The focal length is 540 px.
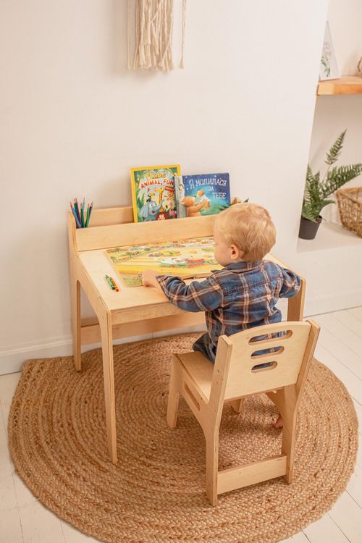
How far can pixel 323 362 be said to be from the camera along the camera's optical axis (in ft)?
8.04

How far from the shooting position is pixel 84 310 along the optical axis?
7.70 ft

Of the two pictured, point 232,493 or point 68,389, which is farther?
point 68,389

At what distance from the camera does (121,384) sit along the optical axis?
2264 mm

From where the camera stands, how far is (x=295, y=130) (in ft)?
7.78

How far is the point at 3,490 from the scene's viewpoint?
1.74 meters

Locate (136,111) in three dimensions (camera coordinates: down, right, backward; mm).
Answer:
(-612, -170, -2064)

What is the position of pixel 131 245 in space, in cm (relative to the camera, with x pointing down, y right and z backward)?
(-10, -19, -212)

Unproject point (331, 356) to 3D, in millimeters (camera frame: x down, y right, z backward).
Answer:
(392, 696, -2494)

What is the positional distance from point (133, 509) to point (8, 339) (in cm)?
93

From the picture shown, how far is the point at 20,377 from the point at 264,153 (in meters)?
1.41

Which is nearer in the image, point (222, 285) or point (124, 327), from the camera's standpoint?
point (222, 285)

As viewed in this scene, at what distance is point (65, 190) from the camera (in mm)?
2084

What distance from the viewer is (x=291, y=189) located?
8.18 ft

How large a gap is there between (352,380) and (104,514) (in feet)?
3.99

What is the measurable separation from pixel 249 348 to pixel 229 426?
0.67 m

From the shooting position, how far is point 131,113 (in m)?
2.06

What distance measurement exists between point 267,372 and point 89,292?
0.67m

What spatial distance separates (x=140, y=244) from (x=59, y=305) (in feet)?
1.51

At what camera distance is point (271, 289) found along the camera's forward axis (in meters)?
1.65

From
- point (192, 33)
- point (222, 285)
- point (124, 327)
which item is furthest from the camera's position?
point (124, 327)

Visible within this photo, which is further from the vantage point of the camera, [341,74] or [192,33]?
[341,74]

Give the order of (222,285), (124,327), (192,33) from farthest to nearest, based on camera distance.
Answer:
(124,327), (192,33), (222,285)
